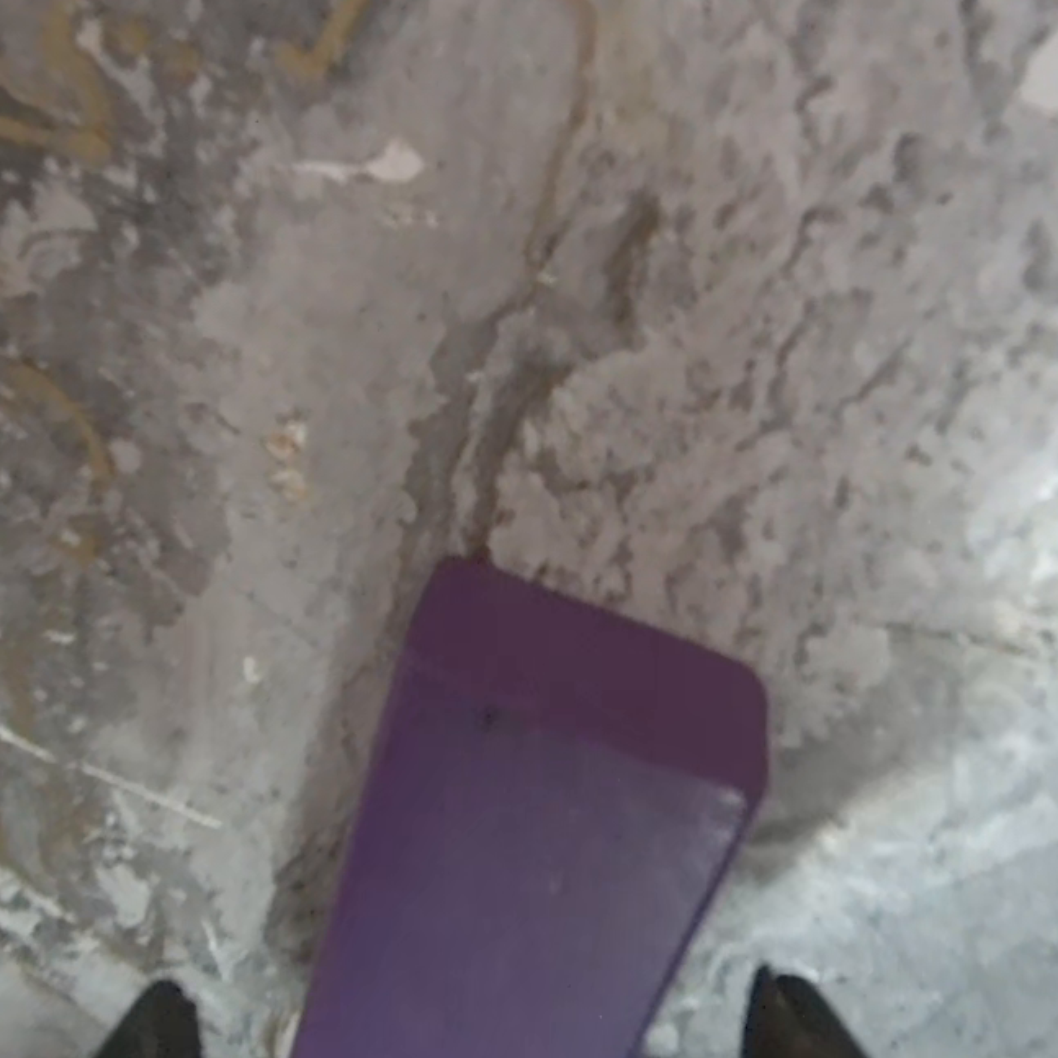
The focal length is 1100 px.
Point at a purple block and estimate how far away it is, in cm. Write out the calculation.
Location: (566, 777)
Edge pixels: (351, 844), (675, 965)
Size in the image = √((675 − 351)² + (965 − 844)²) = 346 px
Actual size ≈ 2.9 cm
Depth = focal length × actual size / size in the image = 1100 × 2.9 / 346 = 9.2 cm
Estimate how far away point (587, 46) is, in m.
0.078
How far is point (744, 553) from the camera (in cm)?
9.2
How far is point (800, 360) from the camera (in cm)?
8.4
